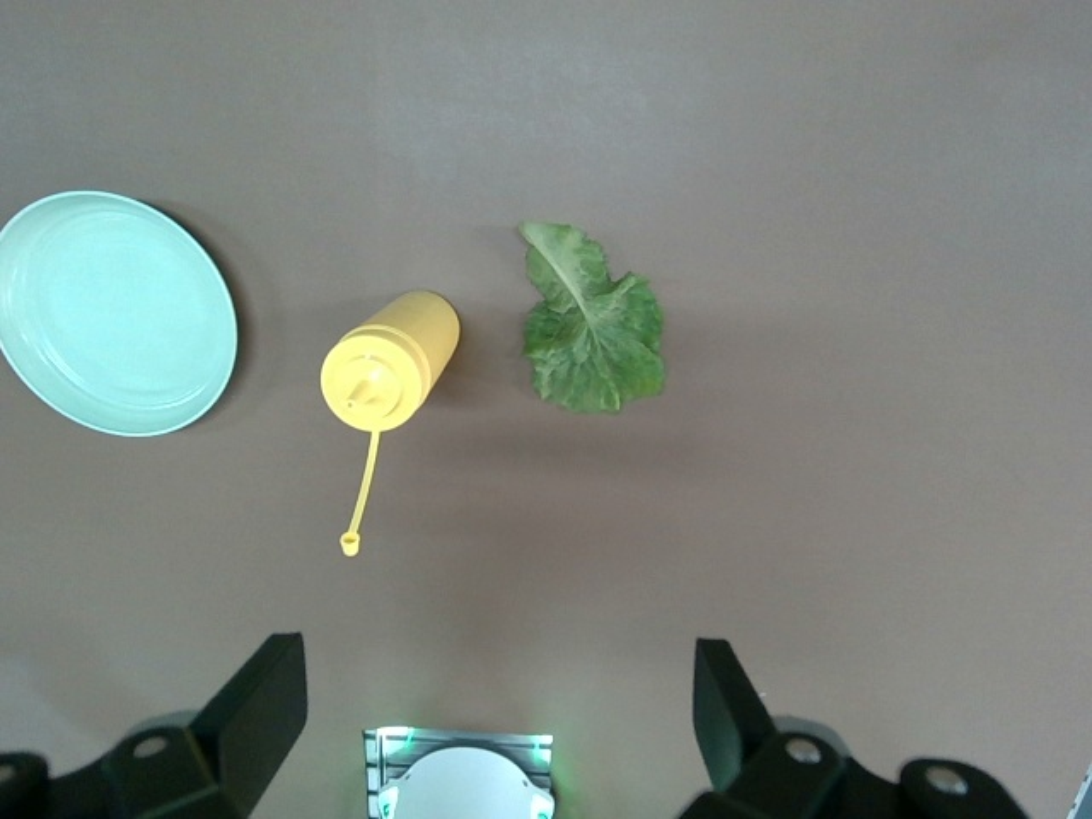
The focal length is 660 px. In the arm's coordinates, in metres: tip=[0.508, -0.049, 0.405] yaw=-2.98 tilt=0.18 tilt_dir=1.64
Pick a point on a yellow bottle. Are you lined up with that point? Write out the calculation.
Yellow bottle: pixel (381, 371)
Where the gripper would land: (539, 342)
Gap right in the image ~ -0.090 m
Gap up in the image ~ 0.016 m (measured in the arm's xy plane; from this camera angle, the point appears below the landing spot)
Image right, in the arm's axes = (cos(yaw), sin(yaw)) = (cos(-2.98), sin(-2.98)) = (-0.987, -0.161)
Image up, in the arm's axes = (-sin(yaw), cos(yaw)) = (0.161, -0.987)
Move = gap right * image right + gap up * image up = -0.090 * (-0.987, -0.161) + 0.016 * (0.161, -0.987) = (0.091, -0.001) m
Goal = tip + move = (0.508, -0.049) + (0.091, -0.001) = (0.599, -0.050) m
Distance to move = sqrt(0.091**2 + (-0.001)**2) = 0.091 m
Lined up (within 0.02 m)? 0.091 >= 0.02, so no
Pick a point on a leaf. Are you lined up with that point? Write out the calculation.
Leaf: pixel (592, 328)
Where the gripper would land: (539, 342)
Gap right in the image ~ 0.044 m
Gap up in the image ~ 0.012 m
Image right, in the arm's axes = (cos(yaw), sin(yaw)) = (cos(-2.98), sin(-2.98)) = (-0.987, -0.161)
Image up, in the arm's axes = (-sin(yaw), cos(yaw)) = (0.161, -0.987)
Move = gap right * image right + gap up * image up = 0.044 * (-0.987, -0.161) + 0.012 * (0.161, -0.987) = (-0.041, -0.019) m
Goal = tip + move = (0.508, -0.049) + (-0.041, -0.019) = (0.467, -0.068) m
Distance to move = sqrt((-0.041)**2 + (-0.019)**2) = 0.045 m
Lined up (within 0.02 m)? 0.045 >= 0.02, so no
